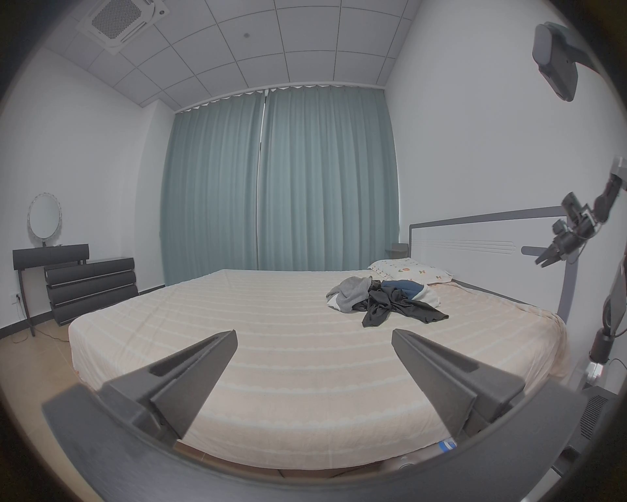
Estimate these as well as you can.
I'm trying to figure out if the spot at pixel (323,364) or the spot at pixel (166,223) is closer to the camera. Which?
The spot at pixel (323,364).
quick check: the spot at pixel (452,225) or the spot at pixel (173,250) closer to cam?
The spot at pixel (452,225).
I'm trying to tell which is farther from the camera, the spot at pixel (176,200) or the spot at pixel (431,219).
The spot at pixel (176,200).
Camera distance of the spot at pixel (220,172)? No need to be exact.
6 ft.
Distance from the spot at pixel (173,250) to the spot at pixel (220,172)? No need to be exact.
4 ft.
Please estimate how far the spot at pixel (452,225) lies from the spot at pixel (176,200). No need to be exact.
10 ft.
need distance the spot at pixel (431,219) to the spot at pixel (323,364)
No need to be exact.
5 ft.
